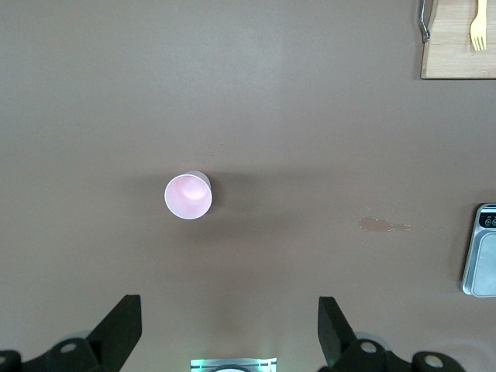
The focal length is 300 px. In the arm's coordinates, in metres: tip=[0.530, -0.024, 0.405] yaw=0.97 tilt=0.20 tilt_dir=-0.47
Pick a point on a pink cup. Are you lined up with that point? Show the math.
Pink cup: pixel (188, 191)
Where the gripper would land: (238, 160)
Offset right in the picture ≈ -0.095 m
Offset up in the picture ≈ -0.056 m
Picture right, in the arm's axes = (cos(yaw), sin(yaw)) = (cos(0.97), sin(0.97)) = (0.565, 0.825)
Picture up, in the arm's axes = (-sin(yaw), cos(yaw)) = (-0.825, 0.565)
Move = offset right × picture right + offset up × picture up = -0.095 × (0.565, 0.825) + (-0.056) × (-0.825, 0.565) = (-0.007, -0.110) m
Target = tip + move = (0.530, -0.024) + (-0.007, -0.110) = (0.523, -0.134) m
Length of the move = √((-0.007)² + (-0.110)²) = 0.110 m
Lined up (within 0.02 m)? 0.110 ≥ 0.02, so no
